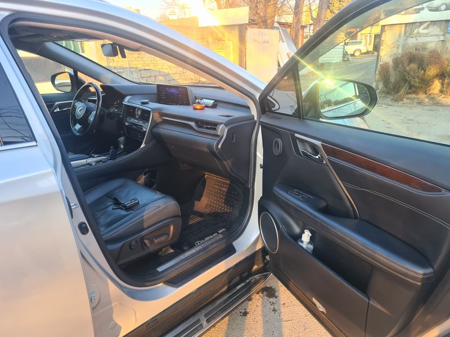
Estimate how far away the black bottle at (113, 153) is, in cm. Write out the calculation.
Edges: (113, 146), (112, 159)
Physical size ~ 7.8 cm
Size in pixels = sqrt((113 - 112)**2 + (159 - 146)**2) = 13 px
Focal length ~ 340 px
Distance = focal length * physical size / size in pixels = 340 * 7.8 / 13 = 204.0 cm
